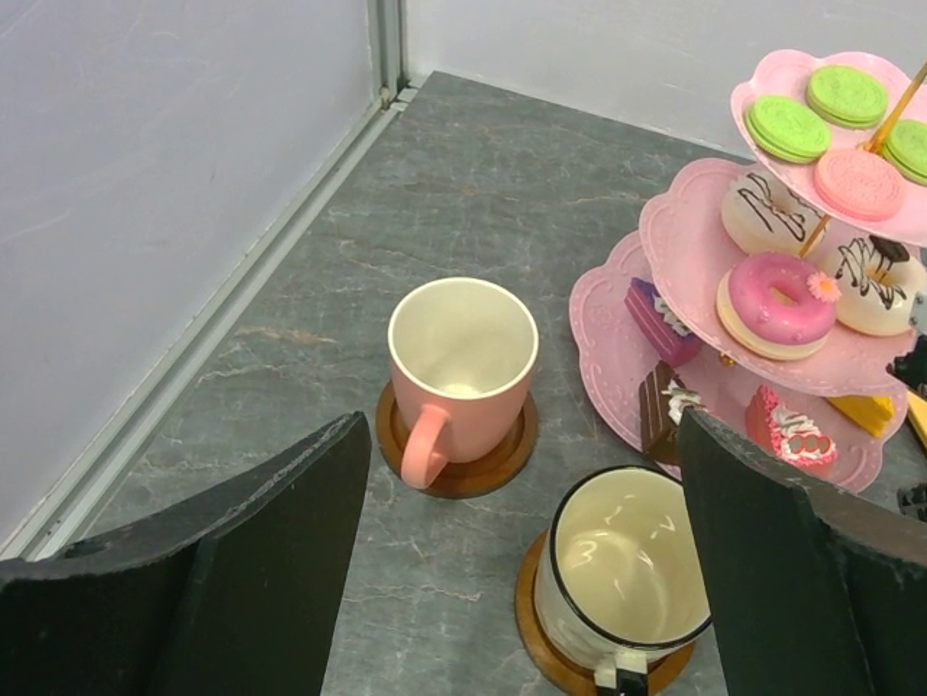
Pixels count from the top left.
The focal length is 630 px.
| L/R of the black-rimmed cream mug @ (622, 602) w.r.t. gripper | right |
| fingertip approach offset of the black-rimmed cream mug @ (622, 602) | 39 mm |
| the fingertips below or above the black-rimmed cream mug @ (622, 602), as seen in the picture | above |
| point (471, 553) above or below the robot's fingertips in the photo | below |
